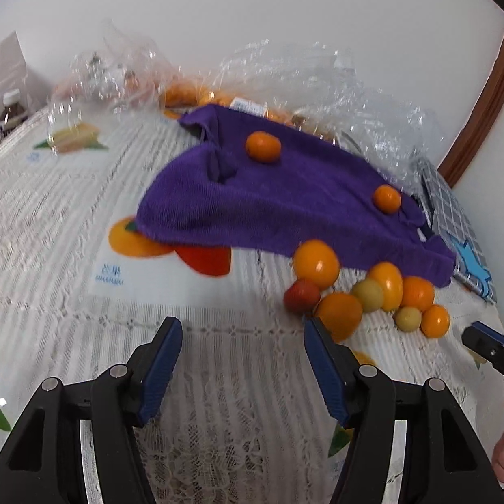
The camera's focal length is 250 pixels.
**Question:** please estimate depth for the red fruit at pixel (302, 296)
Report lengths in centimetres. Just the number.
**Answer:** 14.8

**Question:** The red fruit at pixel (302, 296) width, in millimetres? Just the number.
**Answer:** 20

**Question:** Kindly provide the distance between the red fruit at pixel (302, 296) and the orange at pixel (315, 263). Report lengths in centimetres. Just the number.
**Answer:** 2.7

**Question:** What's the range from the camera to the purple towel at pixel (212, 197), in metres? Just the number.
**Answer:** 0.153

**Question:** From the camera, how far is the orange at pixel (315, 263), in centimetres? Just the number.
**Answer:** 16.2

